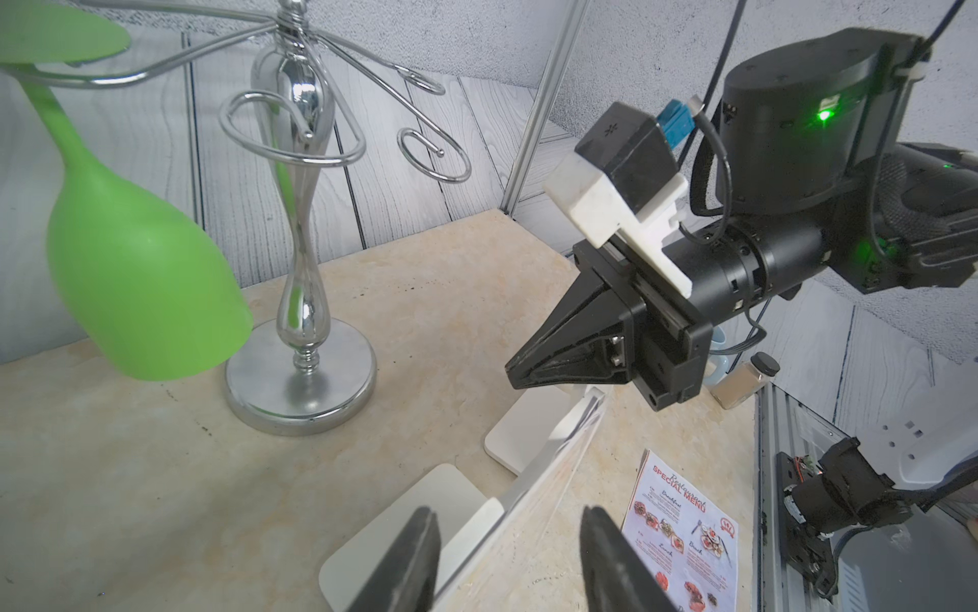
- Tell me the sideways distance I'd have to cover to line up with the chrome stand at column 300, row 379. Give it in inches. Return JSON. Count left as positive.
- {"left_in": 8.2}
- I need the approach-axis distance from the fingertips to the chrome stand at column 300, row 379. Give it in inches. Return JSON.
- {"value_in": 9.1}
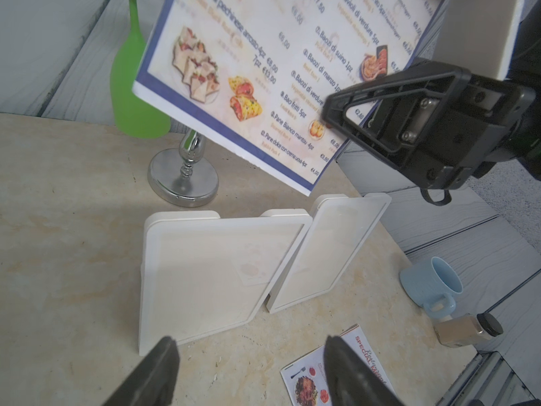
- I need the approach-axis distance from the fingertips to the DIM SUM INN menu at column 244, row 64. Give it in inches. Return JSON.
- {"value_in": 3.0}
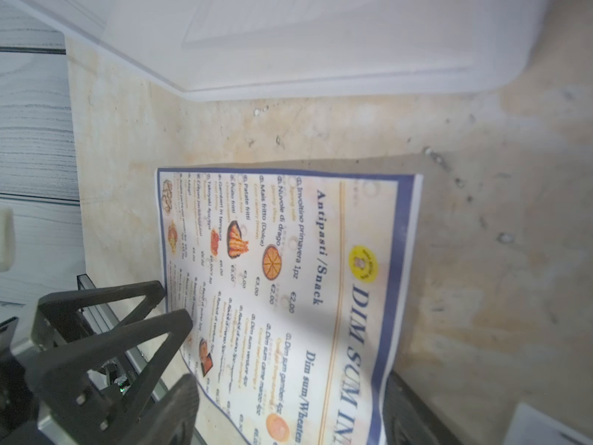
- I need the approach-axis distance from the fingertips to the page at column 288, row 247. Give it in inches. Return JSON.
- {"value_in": 1.6}
